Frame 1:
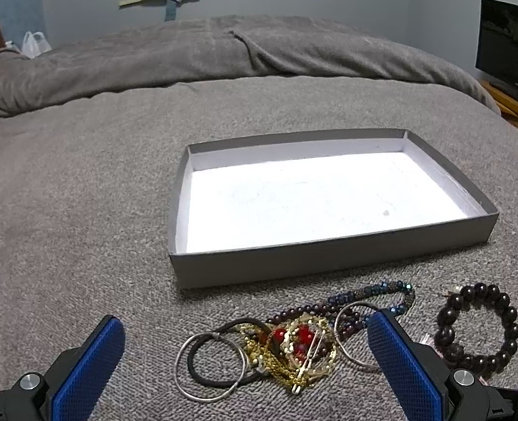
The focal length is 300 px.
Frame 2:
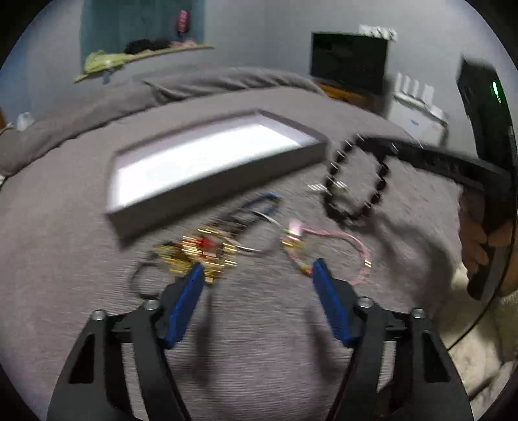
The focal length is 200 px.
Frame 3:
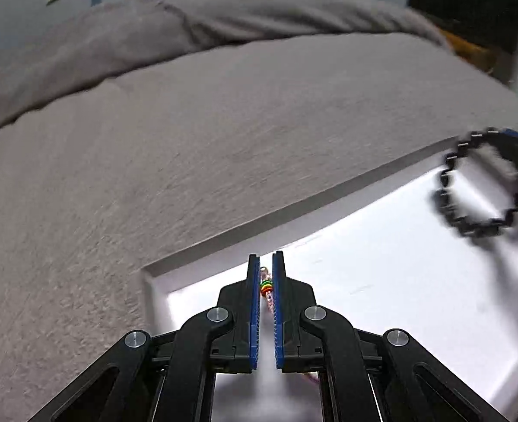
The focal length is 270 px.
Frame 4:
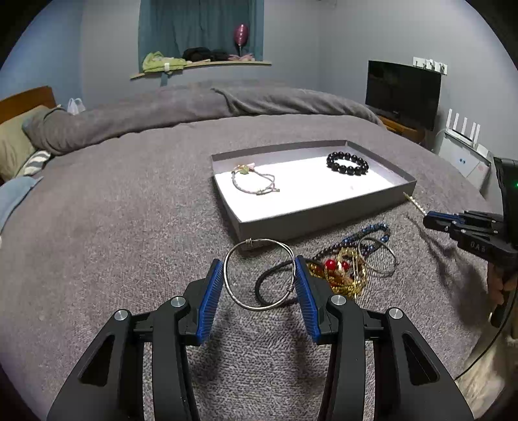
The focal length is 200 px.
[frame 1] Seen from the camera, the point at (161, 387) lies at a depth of 15.2 centimetres.
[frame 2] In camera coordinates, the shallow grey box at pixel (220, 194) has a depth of 21.2 centimetres.
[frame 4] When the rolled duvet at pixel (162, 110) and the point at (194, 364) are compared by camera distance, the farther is the rolled duvet at pixel (162, 110).
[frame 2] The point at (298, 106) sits 53.7 centimetres from the camera.
